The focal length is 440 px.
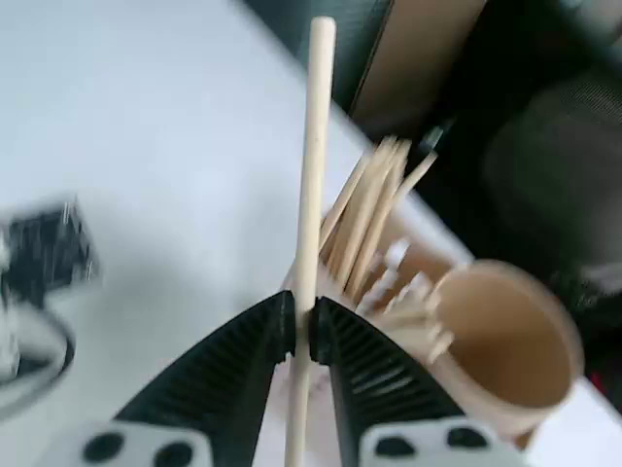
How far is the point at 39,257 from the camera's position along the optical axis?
1.084 ft

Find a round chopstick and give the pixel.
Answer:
(315, 145)

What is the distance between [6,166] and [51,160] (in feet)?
0.108

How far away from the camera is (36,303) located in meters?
0.311

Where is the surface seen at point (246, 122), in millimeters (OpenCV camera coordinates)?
(-80, -120, 471)

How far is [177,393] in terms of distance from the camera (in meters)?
0.093

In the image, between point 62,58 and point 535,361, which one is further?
point 62,58

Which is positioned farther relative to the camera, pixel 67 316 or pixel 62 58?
pixel 62 58

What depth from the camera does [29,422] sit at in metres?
0.270

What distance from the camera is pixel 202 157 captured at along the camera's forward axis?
1.385 feet

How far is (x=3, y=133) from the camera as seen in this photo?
0.363 meters

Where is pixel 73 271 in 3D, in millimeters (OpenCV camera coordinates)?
(-186, 29, 331)

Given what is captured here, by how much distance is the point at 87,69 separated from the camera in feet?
1.417

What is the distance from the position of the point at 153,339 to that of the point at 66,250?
3.90 inches

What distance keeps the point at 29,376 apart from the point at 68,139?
0.201 meters

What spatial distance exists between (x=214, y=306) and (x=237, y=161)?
0.155 meters

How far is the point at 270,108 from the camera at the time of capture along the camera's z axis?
49.9cm
